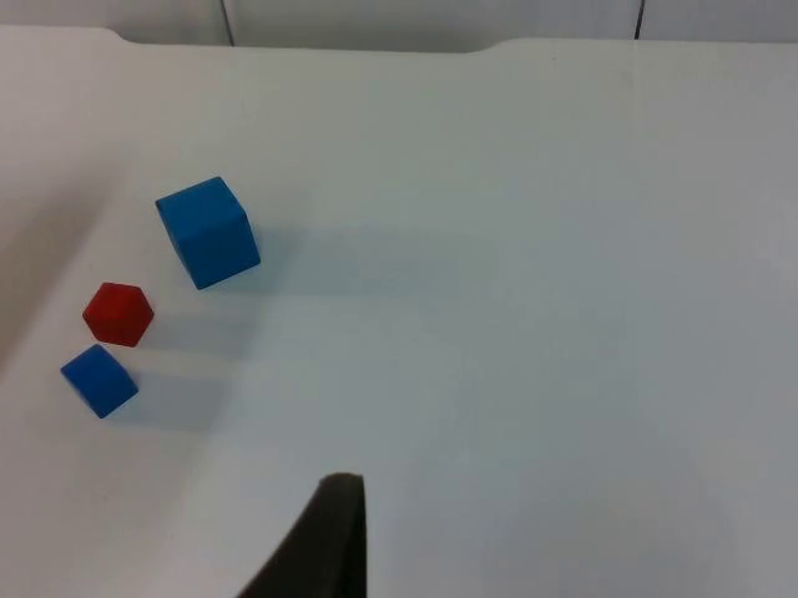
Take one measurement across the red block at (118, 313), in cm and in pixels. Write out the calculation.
Real size ~ 3.9 cm
Edge pixels: (93, 298), (145, 330)
Size in the image = sqrt((145 - 93)**2 + (330 - 298)**2) = 61 px
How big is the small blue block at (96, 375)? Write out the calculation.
Real size ~ 4.0 cm
Edge pixels: (79, 354), (120, 404)
Size in the image = sqrt((120 - 79)**2 + (404 - 354)**2) = 65 px
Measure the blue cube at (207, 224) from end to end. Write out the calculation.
Real size ~ 6.7 cm
Edge pixels: (191, 187), (229, 275)
Size in the image = sqrt((229 - 191)**2 + (275 - 187)**2) = 96 px
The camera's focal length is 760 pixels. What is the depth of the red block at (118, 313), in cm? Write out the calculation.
Distance = focal length * real size / size in the image = 760 * 3.9 / 61 = 48.6 cm
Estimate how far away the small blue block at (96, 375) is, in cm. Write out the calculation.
Distance = focal length * real size / size in the image = 760 * 4.0 / 65 = 46.8 cm
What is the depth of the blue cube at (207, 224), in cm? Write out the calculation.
Distance = focal length * real size / size in the image = 760 * 6.7 / 96 = 53.0 cm
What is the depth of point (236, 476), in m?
0.445
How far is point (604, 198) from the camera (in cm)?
58.3
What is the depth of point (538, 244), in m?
0.554
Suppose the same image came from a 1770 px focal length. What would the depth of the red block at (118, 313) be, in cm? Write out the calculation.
Distance = focal length * real size / size in the image = 1770 * 3.9 / 61 = 113.2 cm
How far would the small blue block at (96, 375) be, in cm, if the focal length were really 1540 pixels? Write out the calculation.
Distance = focal length * real size / size in the image = 1540 * 4.0 / 65 = 94.8 cm
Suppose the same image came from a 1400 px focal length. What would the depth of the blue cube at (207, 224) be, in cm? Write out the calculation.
Distance = focal length * real size / size in the image = 1400 * 6.7 / 96 = 97.7 cm
